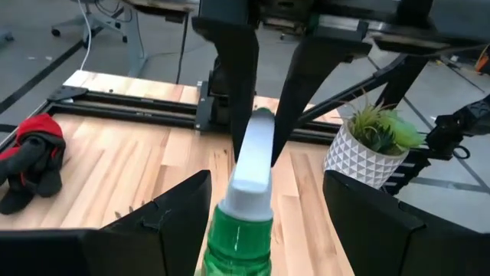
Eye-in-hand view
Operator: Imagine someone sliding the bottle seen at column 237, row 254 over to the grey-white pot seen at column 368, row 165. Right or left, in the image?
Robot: Right
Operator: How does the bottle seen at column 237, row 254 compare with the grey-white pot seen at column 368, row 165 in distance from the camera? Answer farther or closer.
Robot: Closer
